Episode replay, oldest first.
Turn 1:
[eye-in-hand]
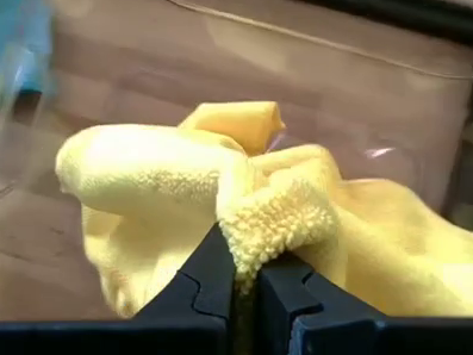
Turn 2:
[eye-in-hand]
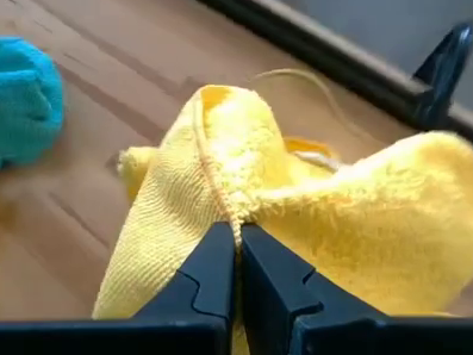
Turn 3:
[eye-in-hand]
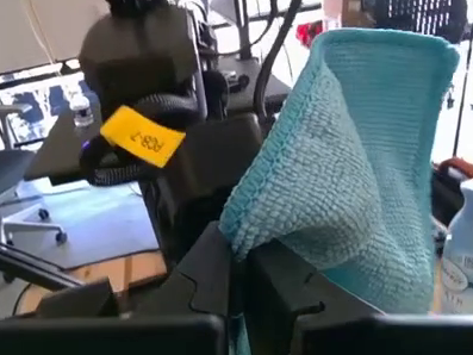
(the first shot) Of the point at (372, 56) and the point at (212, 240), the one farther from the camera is the point at (372, 56).
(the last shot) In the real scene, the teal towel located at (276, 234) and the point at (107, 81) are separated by 5.4 in, point to point.
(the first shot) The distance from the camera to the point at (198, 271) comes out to 2.9 in.
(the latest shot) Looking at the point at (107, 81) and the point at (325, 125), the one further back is the point at (107, 81).
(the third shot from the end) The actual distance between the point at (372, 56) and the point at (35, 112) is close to 9.6 in.
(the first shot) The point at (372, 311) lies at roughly 2.5 in from the camera.
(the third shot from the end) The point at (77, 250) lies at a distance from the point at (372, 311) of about 9.3 in.
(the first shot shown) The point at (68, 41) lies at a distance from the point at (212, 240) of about 9.5 in.
